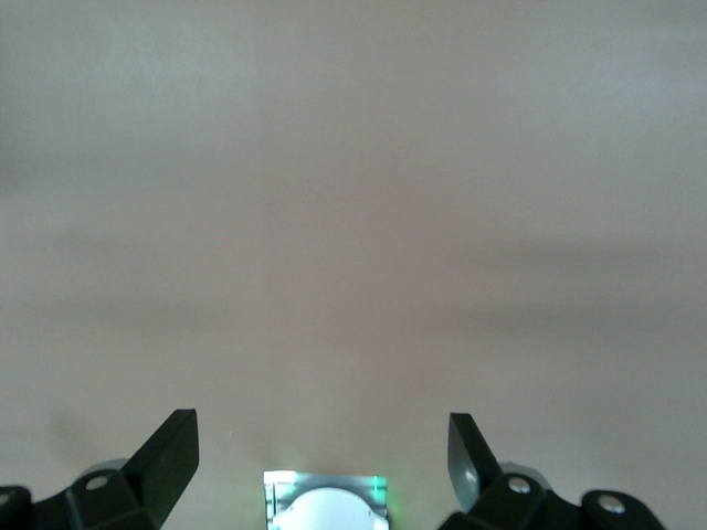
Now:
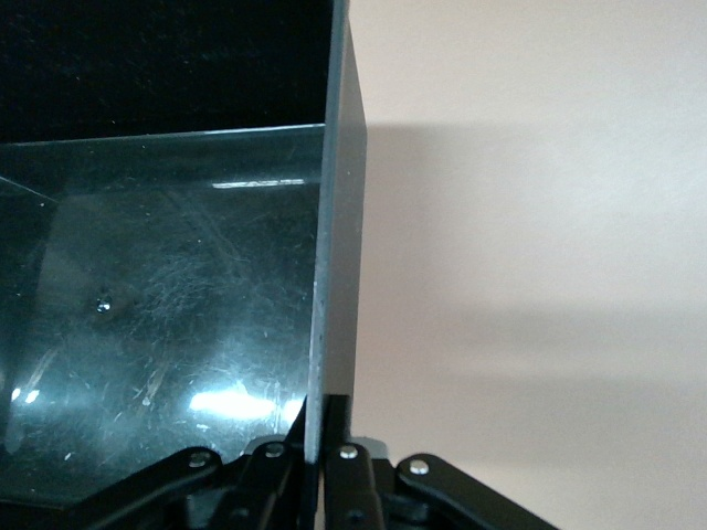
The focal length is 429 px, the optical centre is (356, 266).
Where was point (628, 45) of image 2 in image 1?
out of view
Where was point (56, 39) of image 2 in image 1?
out of view
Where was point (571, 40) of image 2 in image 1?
out of view
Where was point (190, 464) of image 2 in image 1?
on the gripper
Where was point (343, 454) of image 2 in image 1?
on the gripper
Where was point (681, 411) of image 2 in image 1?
[509, 218]
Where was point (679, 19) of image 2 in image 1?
out of view
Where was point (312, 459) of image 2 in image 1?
on the gripper
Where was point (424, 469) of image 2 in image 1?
on the gripper
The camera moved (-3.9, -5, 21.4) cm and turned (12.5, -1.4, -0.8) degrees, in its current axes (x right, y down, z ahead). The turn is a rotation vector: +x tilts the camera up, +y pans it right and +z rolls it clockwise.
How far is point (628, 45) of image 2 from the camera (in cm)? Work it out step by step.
Same point in image 1: out of view, so can't triangulate
Depth ~ 30.6 cm
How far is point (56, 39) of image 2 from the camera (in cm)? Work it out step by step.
Same point in image 1: out of view, so can't triangulate
Depth ~ 18.8 cm
